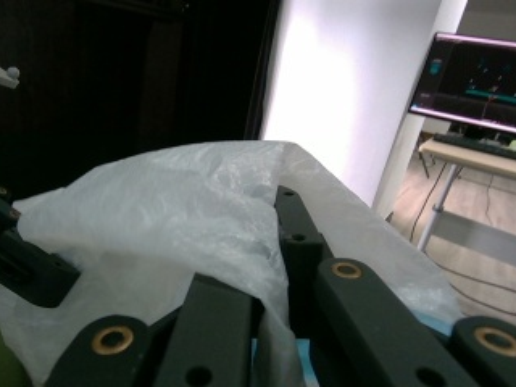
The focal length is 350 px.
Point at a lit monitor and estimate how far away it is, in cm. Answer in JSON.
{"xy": [505, 76], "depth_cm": 145.3}
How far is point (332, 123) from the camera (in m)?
1.773
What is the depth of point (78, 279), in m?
0.174
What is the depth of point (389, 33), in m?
1.539
